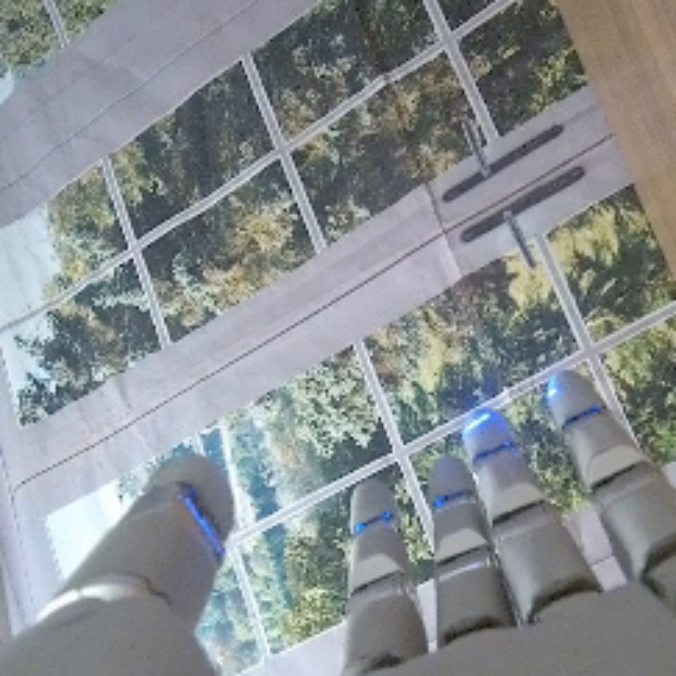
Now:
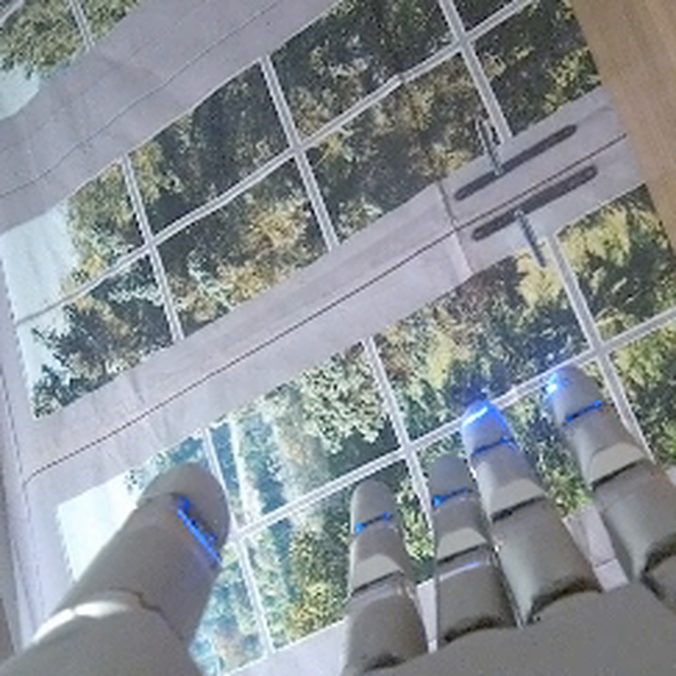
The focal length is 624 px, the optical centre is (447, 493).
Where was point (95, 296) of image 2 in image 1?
[79, 301]
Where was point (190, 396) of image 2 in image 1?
[180, 402]
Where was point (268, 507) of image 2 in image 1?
[262, 513]
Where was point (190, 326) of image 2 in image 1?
[177, 332]
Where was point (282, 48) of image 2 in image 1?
[264, 47]
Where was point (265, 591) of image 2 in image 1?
[261, 596]
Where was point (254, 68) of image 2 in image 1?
[236, 67]
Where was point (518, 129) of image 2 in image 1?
[505, 129]
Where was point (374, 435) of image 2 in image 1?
[366, 439]
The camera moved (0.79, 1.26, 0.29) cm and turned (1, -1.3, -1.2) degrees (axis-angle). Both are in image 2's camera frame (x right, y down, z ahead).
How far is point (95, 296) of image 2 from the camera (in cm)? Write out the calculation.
Match in image 1: (79, 301)
Lens distortion: small, but non-square pixels can throw off triangulation
Depth ≈ 70.8 cm
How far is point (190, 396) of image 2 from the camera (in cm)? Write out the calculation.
Match in image 1: (180, 402)
Lens distortion: small, but non-square pixels can throw off triangulation
Depth ≈ 66.0 cm
